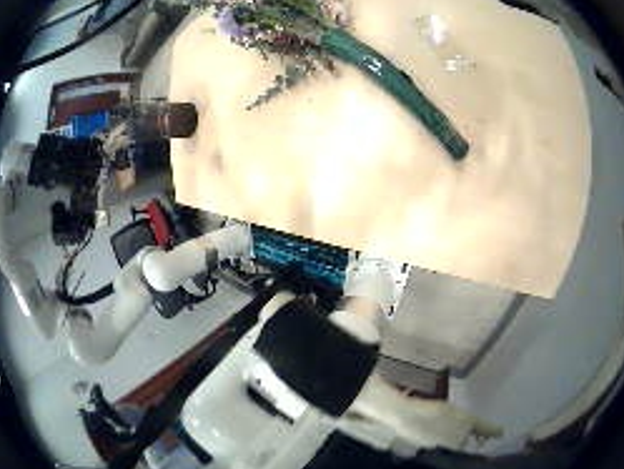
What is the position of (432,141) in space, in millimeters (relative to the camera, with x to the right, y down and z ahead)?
(184, -141, 240)

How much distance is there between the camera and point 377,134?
0.278 metres

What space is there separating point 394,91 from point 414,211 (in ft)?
0.624

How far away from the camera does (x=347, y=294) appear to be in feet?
1.118

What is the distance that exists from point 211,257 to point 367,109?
51.4 centimetres

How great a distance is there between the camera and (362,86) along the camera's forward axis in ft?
0.846

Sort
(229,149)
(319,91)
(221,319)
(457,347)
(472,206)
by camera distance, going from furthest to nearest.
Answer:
(221,319), (457,347), (229,149), (319,91), (472,206)

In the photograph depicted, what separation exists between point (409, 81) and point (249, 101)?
34.7 centimetres

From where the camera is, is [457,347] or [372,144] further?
[457,347]

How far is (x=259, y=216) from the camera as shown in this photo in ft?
1.573

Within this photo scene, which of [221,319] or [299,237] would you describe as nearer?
[299,237]

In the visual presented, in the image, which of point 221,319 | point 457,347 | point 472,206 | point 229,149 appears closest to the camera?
point 472,206

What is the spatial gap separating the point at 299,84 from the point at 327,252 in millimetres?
379

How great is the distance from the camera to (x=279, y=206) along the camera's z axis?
0.434 meters

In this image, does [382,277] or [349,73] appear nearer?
[349,73]

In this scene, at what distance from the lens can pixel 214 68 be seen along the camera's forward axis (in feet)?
1.267

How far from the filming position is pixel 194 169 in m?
0.573

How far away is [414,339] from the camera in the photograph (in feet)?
3.843

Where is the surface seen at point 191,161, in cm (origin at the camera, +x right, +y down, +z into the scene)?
(-42.3, -25.5, 56.9)

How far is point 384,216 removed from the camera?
32.2 cm

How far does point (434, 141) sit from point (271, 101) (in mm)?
327

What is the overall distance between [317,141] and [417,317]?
4.164 ft

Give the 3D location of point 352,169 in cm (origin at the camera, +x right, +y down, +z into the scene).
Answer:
(7.1, -11.5, 32.1)
